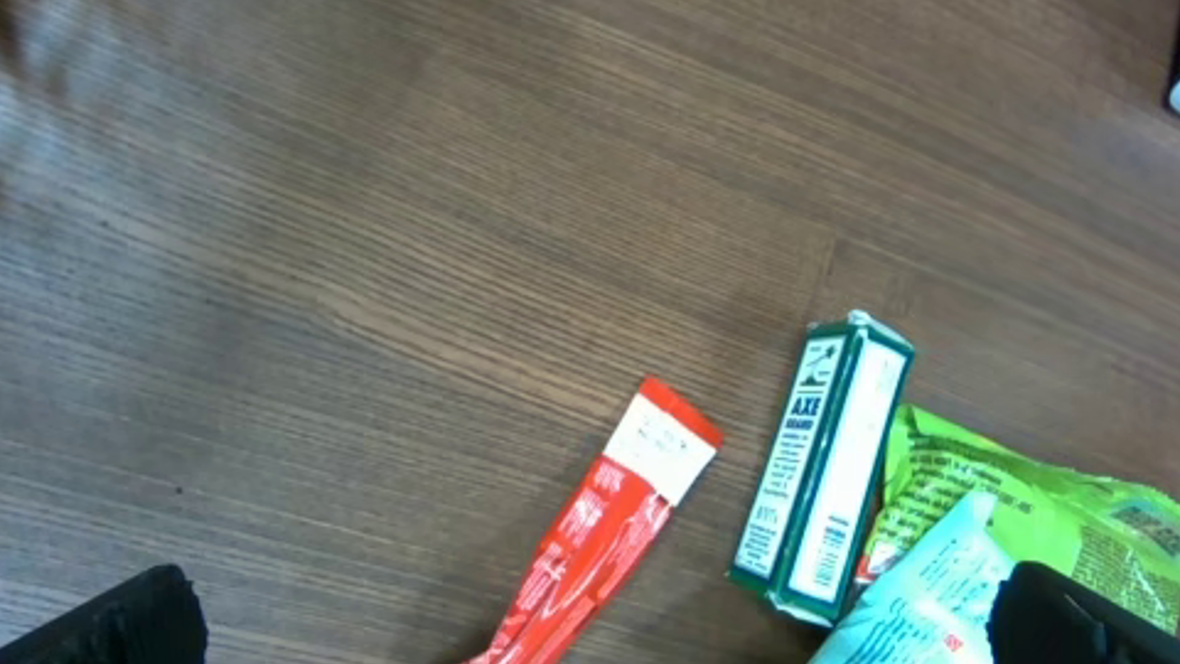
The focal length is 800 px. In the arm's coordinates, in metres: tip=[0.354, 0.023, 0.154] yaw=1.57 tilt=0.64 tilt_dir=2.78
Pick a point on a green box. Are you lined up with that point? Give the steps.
Green box: at (805, 534)
Going straight down, the gripper lands at: (461, 500)
Gap right in the image: about 0.104 m
Gap up in the image: about -0.009 m
Image right, in the arm's axes = (cos(yaw), sin(yaw)) = (cos(1.57), sin(1.57)) = (0.001, 1.000)
Image up, in the arm's axes = (-sin(yaw), cos(yaw)) = (-1.000, 0.001)
Move = gap right * image right + gap up * image up = 0.104 * (0.001, 1.000) + (-0.009) * (-1.000, 0.001) = (0.009, 0.104) m
Goal = tip + move = (0.354, 0.023) + (0.009, 0.104) = (0.363, 0.127) m
Length of the move = sqrt(0.009^2 + 0.104^2) = 0.104 m
Lined up (within 0.02 m)? 0.104 >= 0.02, so no
